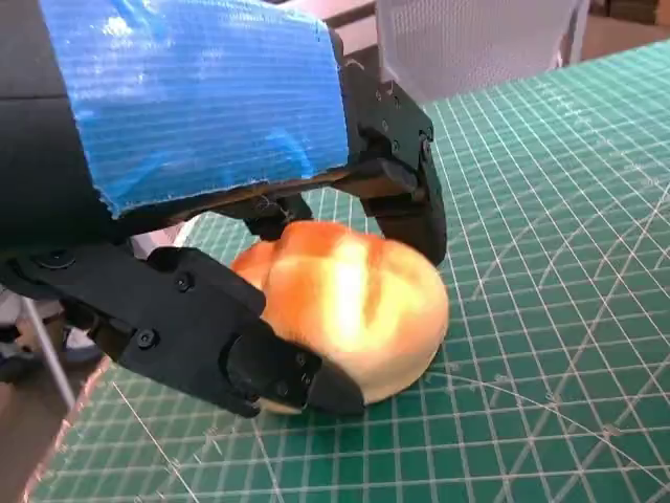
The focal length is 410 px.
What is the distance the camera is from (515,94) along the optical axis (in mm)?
305

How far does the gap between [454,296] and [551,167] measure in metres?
0.11

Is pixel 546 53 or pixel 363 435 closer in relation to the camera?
pixel 363 435

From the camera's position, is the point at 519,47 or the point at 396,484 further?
the point at 519,47

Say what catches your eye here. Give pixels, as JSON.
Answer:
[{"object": "roll", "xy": [351, 304]}]

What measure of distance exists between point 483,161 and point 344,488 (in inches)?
7.66

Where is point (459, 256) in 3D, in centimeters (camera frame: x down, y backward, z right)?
(0.1, -18.4, 5.6)

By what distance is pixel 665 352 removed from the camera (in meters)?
0.12

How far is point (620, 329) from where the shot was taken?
0.437 ft

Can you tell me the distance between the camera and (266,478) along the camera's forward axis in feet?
0.42

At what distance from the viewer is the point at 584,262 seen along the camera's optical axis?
160mm

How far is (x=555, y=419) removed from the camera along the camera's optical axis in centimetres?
11.7

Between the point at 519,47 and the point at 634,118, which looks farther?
the point at 519,47

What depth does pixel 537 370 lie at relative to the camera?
0.428 feet

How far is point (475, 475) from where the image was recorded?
4.39 inches

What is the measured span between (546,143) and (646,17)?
258.1 centimetres

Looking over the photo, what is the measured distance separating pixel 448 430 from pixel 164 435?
10.2cm

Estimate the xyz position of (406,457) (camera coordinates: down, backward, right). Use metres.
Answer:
(0.060, -0.121, 0.022)
